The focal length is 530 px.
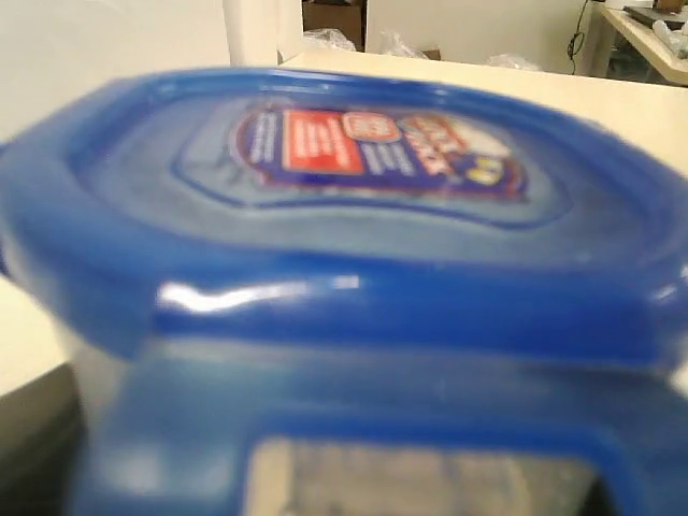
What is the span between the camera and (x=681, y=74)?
1.012 metres

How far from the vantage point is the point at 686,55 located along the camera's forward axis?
1.084m

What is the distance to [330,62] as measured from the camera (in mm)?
849

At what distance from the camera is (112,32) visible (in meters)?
0.520

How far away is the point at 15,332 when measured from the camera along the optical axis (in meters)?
0.310

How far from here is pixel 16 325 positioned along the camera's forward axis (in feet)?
1.036

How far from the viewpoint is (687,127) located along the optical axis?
0.633 metres

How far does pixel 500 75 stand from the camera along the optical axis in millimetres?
806

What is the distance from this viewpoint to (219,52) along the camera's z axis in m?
0.687
